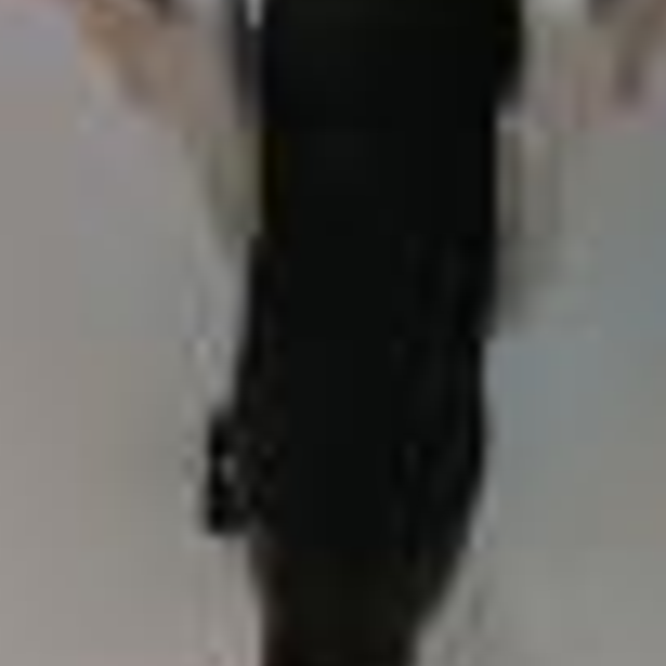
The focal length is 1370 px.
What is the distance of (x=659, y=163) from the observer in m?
0.311

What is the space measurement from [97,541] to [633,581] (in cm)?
11.7

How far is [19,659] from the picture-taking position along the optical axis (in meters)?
0.304

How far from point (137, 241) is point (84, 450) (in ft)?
0.157

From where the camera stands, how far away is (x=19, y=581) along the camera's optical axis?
0.305m

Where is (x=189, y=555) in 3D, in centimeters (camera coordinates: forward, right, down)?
(30.6, -3.1, 4.8)

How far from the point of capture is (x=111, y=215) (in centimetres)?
31.5

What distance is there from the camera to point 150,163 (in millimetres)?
316

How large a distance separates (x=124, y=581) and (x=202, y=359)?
5.1cm

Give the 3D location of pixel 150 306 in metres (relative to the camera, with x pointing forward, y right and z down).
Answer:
(0.311, -0.041, -0.006)

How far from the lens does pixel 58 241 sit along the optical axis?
1.031 ft

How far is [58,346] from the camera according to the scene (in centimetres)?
31.1

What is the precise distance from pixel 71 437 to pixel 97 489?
1.3cm

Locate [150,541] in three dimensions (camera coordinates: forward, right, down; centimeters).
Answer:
(30.6, -3.9, 4.5)

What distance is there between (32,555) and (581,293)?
133mm

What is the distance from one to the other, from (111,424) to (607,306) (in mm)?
114

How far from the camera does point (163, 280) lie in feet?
1.025

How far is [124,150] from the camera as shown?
1.038 ft
